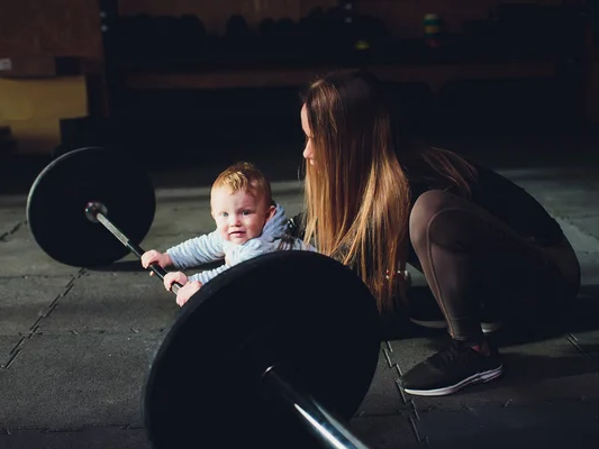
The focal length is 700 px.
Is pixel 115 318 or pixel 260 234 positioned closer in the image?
pixel 260 234

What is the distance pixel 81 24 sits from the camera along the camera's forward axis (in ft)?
15.9

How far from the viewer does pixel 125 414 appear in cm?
127

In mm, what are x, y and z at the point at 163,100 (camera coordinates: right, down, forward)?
(-1030, -941, 5331)

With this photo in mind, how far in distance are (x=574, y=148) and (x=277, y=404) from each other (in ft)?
12.7

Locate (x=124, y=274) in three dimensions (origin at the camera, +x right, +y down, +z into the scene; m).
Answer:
(-0.52, 0.15, 2.10)

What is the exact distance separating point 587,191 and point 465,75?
102 inches

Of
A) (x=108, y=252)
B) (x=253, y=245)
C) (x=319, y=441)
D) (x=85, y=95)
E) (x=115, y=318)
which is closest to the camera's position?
(x=319, y=441)

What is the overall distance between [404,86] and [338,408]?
453 cm

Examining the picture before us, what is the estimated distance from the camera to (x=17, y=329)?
1.68 meters

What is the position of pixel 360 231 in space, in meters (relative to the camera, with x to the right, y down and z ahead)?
(0.11, 0.01, 1.26)

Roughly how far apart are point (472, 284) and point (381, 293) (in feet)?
0.60

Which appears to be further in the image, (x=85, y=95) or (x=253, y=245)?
(x=85, y=95)

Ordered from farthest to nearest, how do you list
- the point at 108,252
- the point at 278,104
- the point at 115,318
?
the point at 278,104 > the point at 108,252 > the point at 115,318

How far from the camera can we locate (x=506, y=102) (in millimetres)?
5421

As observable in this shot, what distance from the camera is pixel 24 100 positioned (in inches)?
180

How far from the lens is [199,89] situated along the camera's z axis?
212 inches

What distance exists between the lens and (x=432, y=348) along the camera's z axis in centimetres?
152

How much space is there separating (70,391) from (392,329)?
0.71 m

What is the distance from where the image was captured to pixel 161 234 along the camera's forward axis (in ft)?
8.48

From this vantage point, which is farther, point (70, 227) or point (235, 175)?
point (70, 227)

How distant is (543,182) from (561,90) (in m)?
2.36

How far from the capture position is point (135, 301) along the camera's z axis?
187 cm
